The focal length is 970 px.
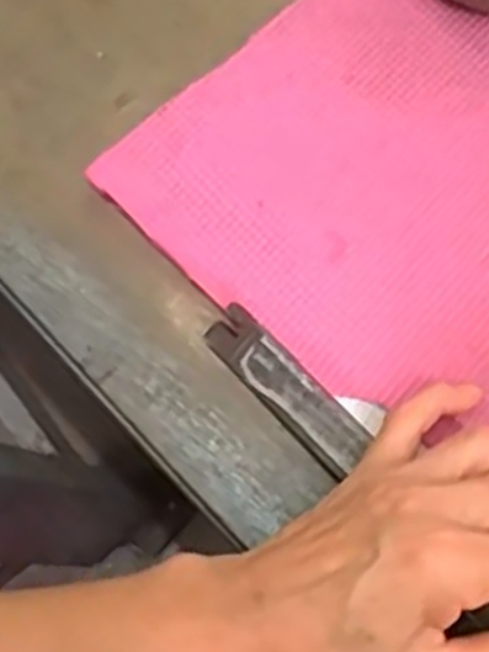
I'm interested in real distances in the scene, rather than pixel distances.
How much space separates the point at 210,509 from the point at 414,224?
0.481 ft

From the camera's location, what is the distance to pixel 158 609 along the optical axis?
1.079ft

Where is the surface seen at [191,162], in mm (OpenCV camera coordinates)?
(-23, -72, 421)

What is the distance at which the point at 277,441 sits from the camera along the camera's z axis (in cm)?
39.4

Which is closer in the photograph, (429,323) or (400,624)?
(400,624)

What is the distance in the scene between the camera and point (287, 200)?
416 millimetres

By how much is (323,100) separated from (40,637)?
0.248 metres

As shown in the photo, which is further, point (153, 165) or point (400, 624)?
point (153, 165)

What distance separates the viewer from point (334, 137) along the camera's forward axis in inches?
16.60

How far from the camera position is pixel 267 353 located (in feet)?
1.280

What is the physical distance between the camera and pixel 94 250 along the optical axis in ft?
1.403

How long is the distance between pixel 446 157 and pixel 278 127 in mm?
75

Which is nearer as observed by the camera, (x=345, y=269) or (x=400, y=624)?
(x=400, y=624)

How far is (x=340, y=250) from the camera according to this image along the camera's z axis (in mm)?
409

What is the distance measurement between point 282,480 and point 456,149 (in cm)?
16.2

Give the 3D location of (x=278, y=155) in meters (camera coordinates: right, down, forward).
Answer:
(0.015, -0.075, 0.421)

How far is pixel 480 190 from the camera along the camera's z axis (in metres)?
0.413

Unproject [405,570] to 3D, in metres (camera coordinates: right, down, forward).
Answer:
(0.051, 0.076, 0.305)

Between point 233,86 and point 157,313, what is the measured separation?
4.29 inches

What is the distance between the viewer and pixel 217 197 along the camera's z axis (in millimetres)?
417

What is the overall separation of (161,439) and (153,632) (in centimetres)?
9.5
